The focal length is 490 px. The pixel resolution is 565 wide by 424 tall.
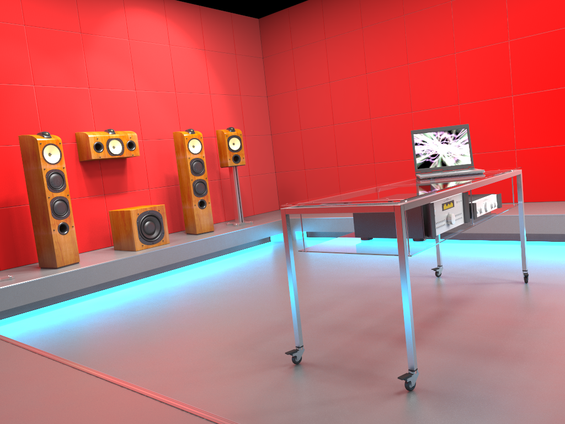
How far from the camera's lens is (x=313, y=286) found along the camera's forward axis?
11.0ft

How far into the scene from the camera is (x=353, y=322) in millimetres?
2553

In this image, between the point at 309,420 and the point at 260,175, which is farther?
the point at 260,175

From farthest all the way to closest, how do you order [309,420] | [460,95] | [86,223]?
[460,95] → [86,223] → [309,420]

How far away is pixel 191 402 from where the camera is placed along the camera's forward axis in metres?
1.86

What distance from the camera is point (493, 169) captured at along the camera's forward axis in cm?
288

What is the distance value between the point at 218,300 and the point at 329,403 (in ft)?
5.46

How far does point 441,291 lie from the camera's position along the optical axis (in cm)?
293

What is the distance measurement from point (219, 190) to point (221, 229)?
2.74 feet

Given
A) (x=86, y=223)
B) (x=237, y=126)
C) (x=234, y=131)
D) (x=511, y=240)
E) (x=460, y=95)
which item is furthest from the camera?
(x=237, y=126)

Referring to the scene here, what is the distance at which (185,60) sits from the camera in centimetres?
542

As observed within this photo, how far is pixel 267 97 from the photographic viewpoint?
21.1 ft

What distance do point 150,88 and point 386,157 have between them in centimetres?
265

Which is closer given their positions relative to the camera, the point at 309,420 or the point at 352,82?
the point at 309,420

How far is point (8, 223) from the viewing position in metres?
4.00

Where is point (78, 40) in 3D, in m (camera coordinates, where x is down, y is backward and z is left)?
(-1.57, -4.49, 1.87)

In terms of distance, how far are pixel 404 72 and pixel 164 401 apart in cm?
462

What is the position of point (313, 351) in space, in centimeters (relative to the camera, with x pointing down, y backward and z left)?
(63, -223, -14)

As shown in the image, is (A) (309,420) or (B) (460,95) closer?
(A) (309,420)

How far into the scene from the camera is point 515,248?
3849 mm

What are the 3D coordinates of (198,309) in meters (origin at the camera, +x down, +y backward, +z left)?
(0.62, -3.12, 0.53)

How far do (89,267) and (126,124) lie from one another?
5.66 ft

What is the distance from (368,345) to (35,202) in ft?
9.32
